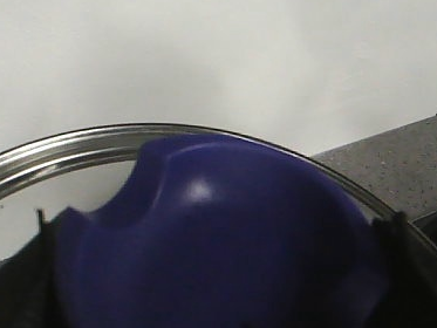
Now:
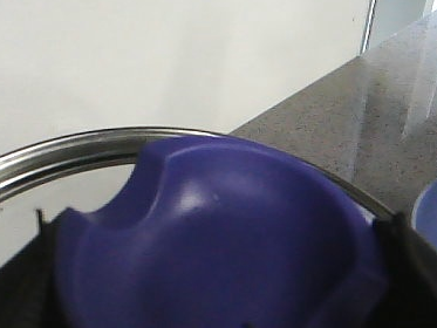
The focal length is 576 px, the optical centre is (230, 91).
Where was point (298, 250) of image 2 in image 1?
moved
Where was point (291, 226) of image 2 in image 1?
moved
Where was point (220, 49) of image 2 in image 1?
out of view
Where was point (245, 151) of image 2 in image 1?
moved
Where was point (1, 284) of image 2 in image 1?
on the gripper
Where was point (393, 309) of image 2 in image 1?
on the gripper
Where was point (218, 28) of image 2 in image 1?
out of view
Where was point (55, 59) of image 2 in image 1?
out of view
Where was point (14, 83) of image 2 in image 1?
[342, 7]
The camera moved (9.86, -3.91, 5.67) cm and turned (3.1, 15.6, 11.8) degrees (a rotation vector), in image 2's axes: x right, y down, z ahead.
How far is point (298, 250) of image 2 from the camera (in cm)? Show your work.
In image 1: it moved, so can't triangulate
Depth by eye ≈ 11.3 cm
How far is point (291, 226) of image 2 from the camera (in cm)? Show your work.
In image 1: it moved, so can't triangulate
Depth by eye ≈ 11.6 cm
